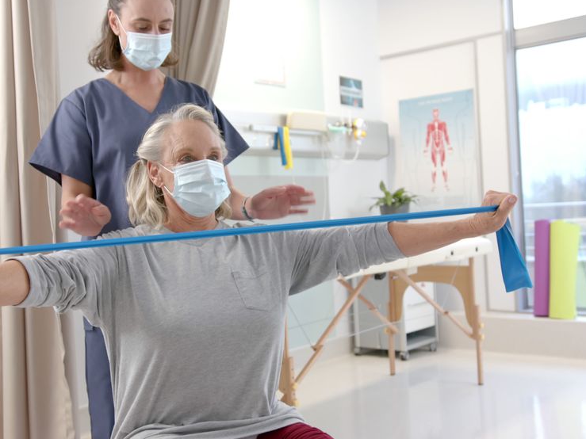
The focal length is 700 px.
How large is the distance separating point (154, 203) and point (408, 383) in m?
2.56

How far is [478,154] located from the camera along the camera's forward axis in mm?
4527

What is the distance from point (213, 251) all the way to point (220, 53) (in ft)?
5.28

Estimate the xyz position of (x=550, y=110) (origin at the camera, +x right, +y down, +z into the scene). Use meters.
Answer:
(1.62, -0.68, 4.45)

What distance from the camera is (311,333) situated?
12.5ft

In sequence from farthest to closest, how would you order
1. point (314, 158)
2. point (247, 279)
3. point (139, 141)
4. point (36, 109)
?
1. point (314, 158)
2. point (36, 109)
3. point (139, 141)
4. point (247, 279)

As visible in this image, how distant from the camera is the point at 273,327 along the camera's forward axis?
1.42m

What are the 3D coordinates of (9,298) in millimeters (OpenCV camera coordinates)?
(-476, 132, 1148)

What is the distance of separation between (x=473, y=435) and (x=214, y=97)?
2.03 metres

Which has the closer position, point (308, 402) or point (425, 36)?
point (308, 402)

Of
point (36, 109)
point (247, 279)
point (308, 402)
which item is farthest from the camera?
point (308, 402)

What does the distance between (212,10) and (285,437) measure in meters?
1.98

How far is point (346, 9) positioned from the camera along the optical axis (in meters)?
4.58

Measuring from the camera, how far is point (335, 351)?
437 centimetres

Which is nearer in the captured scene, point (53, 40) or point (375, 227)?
point (375, 227)

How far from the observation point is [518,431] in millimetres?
2907

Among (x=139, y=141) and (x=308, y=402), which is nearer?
(x=139, y=141)

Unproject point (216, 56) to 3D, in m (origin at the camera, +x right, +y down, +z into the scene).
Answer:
(-0.31, -0.66, 2.83)

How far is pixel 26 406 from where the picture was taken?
2.30 metres

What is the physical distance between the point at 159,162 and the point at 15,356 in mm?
1110

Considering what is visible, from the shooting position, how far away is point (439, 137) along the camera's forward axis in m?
4.65

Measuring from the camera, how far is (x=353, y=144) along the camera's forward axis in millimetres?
4413

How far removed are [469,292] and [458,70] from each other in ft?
5.08
